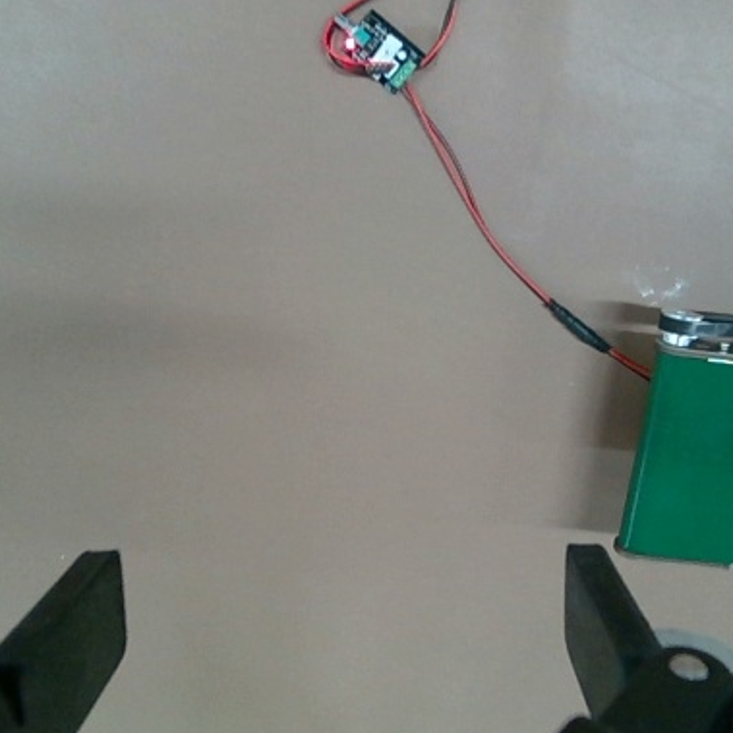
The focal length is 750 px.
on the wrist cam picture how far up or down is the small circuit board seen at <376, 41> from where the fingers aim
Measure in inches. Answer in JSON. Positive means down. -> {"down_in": -7.7}
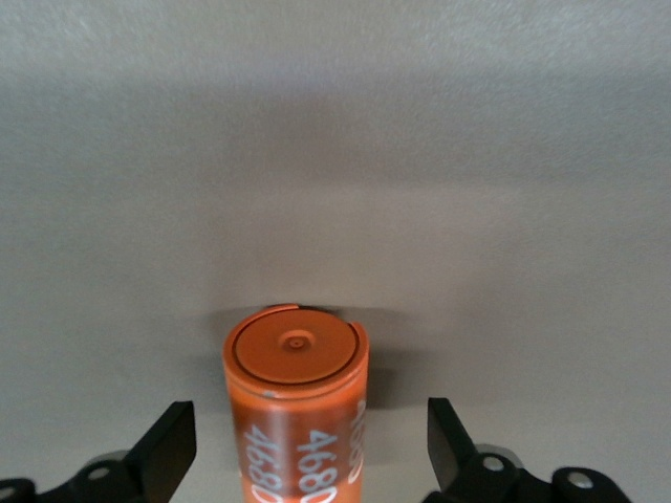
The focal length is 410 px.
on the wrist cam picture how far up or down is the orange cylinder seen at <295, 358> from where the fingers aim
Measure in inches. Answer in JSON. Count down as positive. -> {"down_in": -1.3}
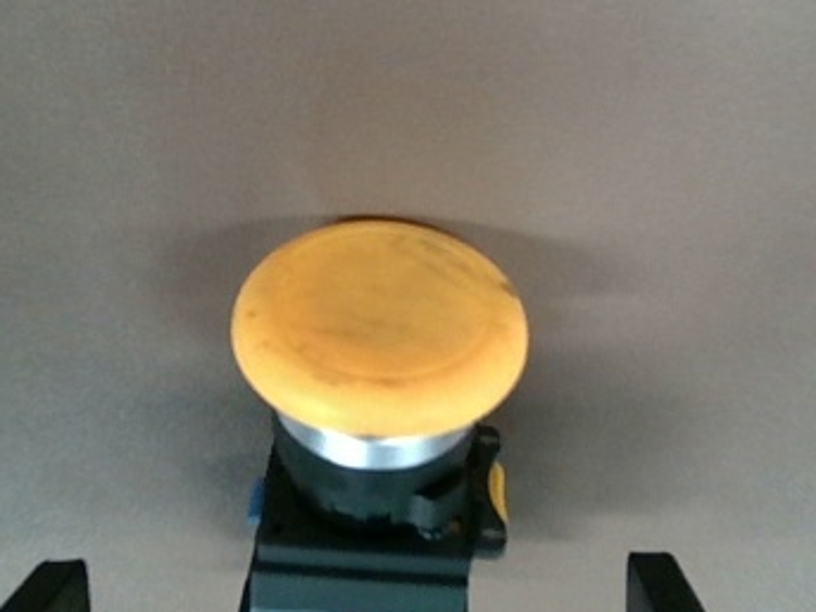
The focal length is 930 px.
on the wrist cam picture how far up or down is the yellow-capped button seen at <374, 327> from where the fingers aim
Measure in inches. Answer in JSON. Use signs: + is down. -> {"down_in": -2.1}
